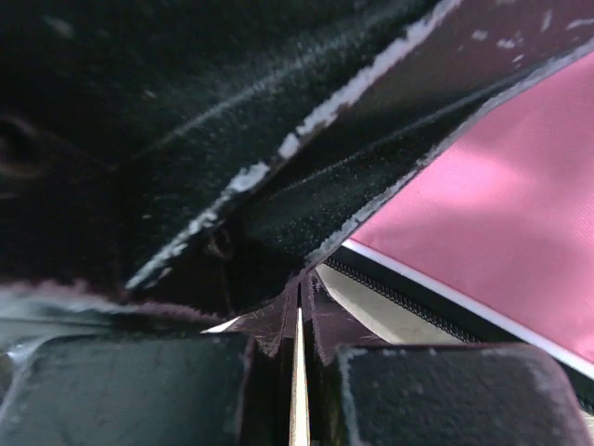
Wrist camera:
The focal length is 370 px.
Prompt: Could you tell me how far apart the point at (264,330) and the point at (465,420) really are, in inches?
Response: Approx. 2.2 in

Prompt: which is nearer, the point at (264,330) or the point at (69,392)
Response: The point at (69,392)

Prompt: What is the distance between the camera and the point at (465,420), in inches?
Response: Approx. 1.2 in

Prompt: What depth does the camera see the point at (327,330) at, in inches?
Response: Approx. 3.2 in

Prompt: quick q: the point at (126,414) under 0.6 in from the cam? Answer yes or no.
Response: No

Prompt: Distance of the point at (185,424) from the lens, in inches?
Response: Approx. 1.2 in

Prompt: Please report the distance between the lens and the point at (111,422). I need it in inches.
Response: Approx. 1.2 in

